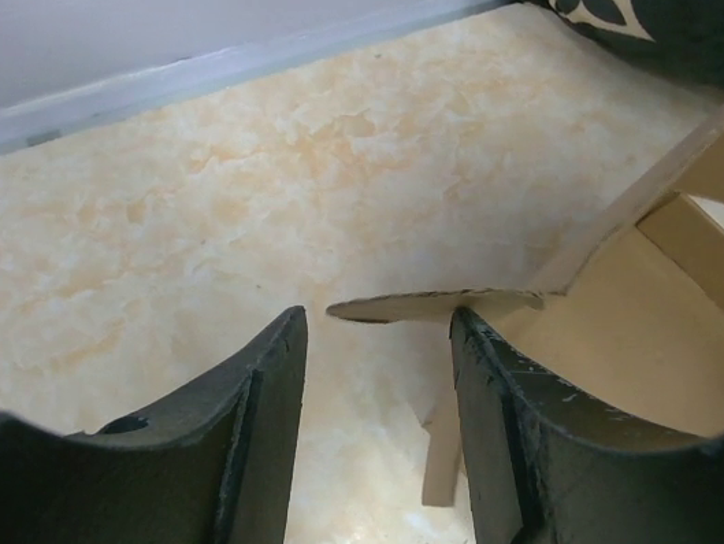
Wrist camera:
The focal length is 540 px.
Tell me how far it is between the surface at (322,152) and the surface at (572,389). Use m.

0.400 m

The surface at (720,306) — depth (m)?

0.401 m

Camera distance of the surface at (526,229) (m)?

0.455 m

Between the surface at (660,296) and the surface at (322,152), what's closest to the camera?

the surface at (660,296)

